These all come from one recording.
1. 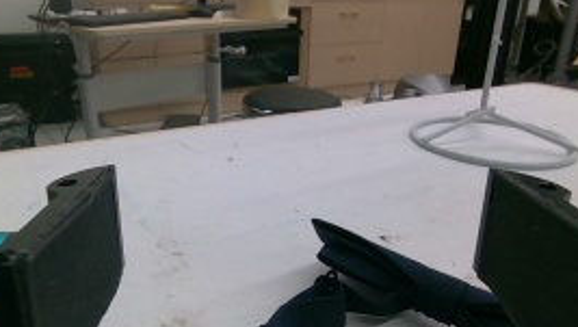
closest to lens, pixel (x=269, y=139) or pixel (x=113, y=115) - Pixel (x=269, y=139)
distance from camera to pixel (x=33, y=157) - 0.37 meters
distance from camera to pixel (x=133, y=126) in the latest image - 2.54 meters
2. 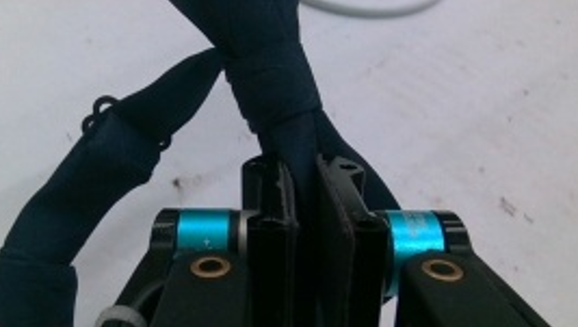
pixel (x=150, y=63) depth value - 0.25 meters
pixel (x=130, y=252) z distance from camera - 0.18 meters
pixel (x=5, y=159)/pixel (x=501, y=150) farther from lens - Pixel (x=501, y=150)
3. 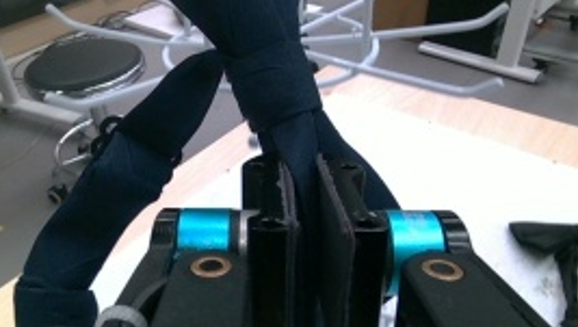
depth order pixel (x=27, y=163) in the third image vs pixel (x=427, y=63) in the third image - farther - Pixel (x=427, y=63) in the third image
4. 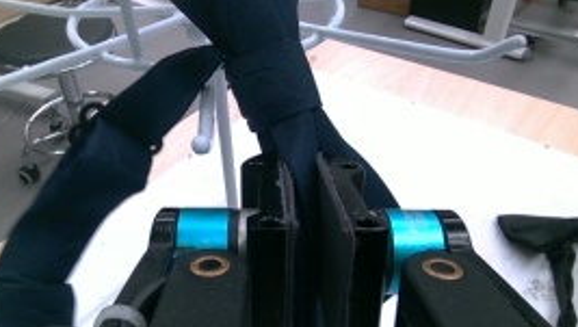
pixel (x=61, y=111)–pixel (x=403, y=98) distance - 1.34 meters
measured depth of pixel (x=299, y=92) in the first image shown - 1.58 meters
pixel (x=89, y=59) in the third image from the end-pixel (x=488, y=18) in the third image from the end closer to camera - Pixel (x=89, y=59) in the third image from the end
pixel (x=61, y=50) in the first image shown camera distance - 2.40 meters
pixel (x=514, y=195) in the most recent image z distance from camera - 0.39 meters
